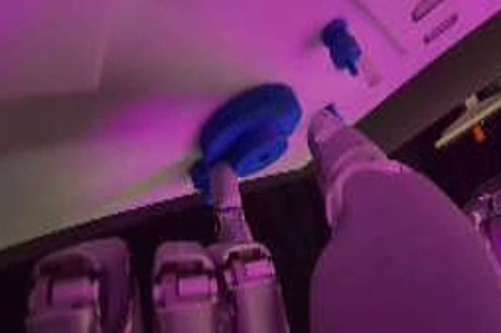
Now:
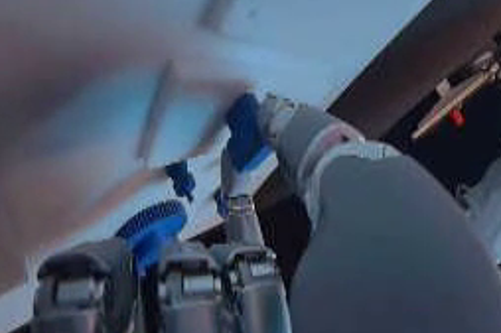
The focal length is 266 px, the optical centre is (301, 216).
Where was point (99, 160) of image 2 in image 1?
out of view
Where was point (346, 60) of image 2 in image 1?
out of view
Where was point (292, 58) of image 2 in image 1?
out of view
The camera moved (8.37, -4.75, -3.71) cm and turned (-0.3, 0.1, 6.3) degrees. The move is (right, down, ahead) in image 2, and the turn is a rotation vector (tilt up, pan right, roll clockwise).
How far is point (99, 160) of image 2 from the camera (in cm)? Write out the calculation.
In image 1: out of view, so can't triangulate
Depth: about 9.7 cm
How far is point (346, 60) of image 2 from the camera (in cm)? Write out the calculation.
In image 1: out of view, so can't triangulate
Depth: about 16.5 cm
